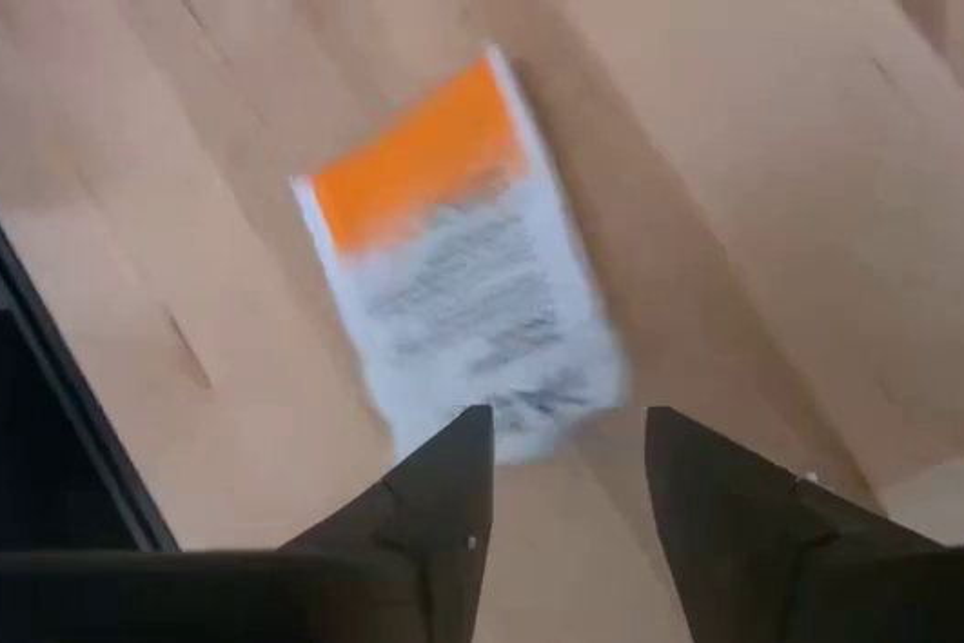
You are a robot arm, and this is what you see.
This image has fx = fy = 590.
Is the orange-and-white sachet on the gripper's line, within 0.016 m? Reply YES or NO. NO
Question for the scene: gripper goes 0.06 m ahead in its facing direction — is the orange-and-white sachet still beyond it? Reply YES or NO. NO
